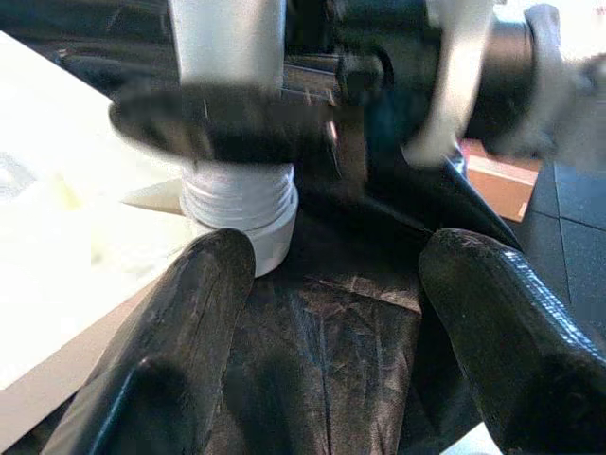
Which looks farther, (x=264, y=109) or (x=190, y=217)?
(x=190, y=217)

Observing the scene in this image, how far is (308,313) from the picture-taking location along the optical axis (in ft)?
0.514

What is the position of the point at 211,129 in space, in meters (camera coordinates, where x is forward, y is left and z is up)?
(0.098, 0.025, 0.025)

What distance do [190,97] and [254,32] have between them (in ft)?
0.076

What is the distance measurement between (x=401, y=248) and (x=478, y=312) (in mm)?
114

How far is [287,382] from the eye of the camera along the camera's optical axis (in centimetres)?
13.6

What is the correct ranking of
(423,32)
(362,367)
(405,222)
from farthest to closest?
(405,222) > (362,367) > (423,32)

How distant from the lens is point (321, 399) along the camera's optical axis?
13.3cm

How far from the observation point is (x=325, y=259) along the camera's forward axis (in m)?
0.177

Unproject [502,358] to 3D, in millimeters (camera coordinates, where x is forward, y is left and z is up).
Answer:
(64, -33, -23)

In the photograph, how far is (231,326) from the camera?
79 millimetres

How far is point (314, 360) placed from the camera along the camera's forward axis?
14.2 cm

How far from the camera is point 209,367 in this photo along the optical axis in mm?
64

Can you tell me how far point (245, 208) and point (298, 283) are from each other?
48 mm

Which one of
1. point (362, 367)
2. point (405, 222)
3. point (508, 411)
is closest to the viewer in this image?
point (508, 411)

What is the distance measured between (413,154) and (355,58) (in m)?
0.035

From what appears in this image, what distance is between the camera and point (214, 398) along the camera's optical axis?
69 mm

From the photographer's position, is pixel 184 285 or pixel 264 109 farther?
pixel 264 109

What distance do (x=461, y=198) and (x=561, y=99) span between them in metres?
0.062

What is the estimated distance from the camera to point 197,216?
0.139 meters

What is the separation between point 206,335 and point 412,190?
13.3cm

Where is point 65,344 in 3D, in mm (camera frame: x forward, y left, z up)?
(110, 71, -35)

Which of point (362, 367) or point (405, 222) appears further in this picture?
point (405, 222)
